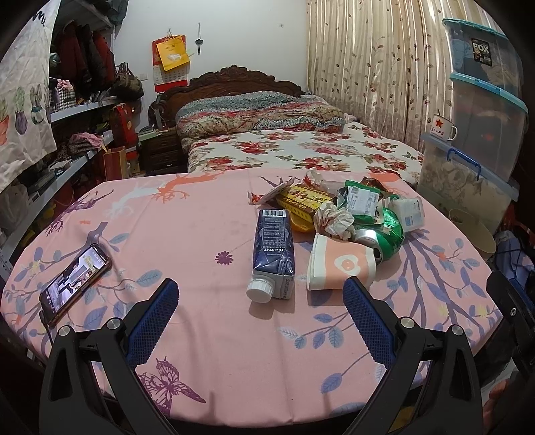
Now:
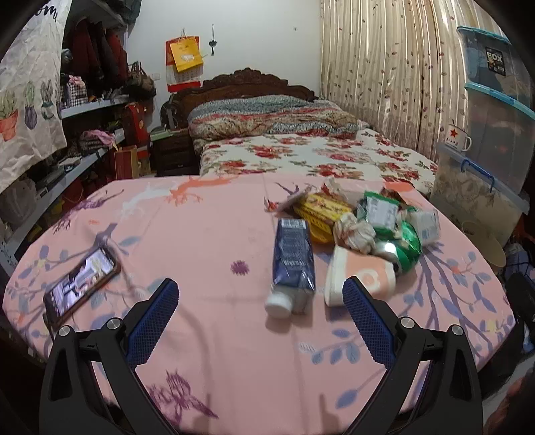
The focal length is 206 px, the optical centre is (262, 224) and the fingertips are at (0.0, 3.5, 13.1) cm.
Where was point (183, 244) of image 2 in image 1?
[170, 238]
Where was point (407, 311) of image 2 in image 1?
[390, 296]
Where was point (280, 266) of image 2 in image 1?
[260, 254]
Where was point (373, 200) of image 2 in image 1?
[354, 188]
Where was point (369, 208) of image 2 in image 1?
[349, 196]
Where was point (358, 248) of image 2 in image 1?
[338, 235]
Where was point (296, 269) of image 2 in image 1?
[276, 256]
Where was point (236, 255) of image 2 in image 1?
[220, 247]
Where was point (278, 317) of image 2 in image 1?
[259, 302]
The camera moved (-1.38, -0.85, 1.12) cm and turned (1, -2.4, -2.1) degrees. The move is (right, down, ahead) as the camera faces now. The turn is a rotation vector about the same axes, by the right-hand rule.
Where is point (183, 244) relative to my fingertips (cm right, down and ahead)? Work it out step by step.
Match in image 1: (170, 238)
Lens distortion: small
With the camera's turn undone = (170, 238) rotated by (-1, 2.4, 2.1) degrees = (180, 238)
Parallax in y = 238 - 244 = -6 px, too small to triangulate
Estimated depth: about 31.9 cm
Right of the camera: about -12.9 cm
Down from the camera: about 3.1 cm
From the fingertips = (right, down, depth) - fingertips = (-12.9, 3.1, 31.9) - (0.0, 3.5, 13.1) = (-12.9, -0.4, 18.8) cm
If I closed now, would that point be between the fingertips? no
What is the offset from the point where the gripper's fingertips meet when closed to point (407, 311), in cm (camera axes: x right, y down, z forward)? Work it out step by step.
Match in image 1: (390, 296)
Lens distortion: too large to triangulate
Estimated depth: about 21.2 cm
Right of the camera: about 19.9 cm
Down from the camera: about 11.8 cm
From the fingertips = (right, down, depth) - fingertips = (19.9, 11.8, 21.2) - (0.0, 3.5, 13.1) = (19.9, 8.3, 8.1) cm
If I closed now, would that point be between the fingertips? no
